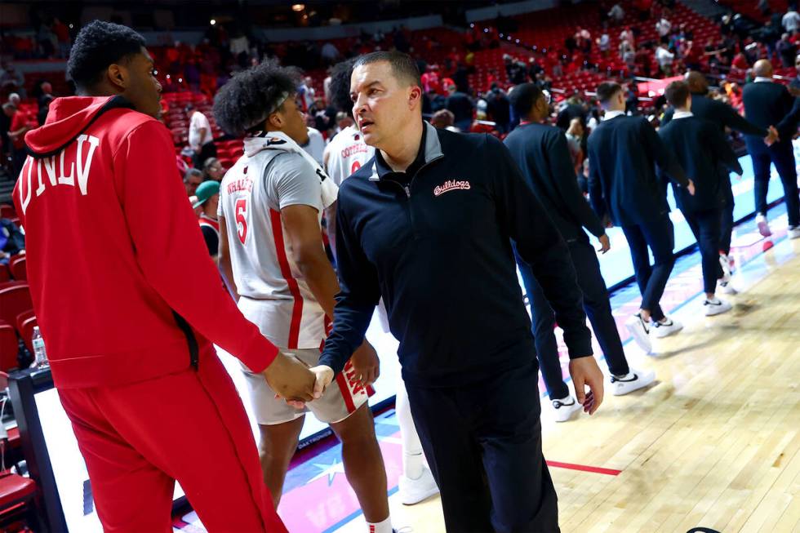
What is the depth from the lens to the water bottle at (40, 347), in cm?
377.1
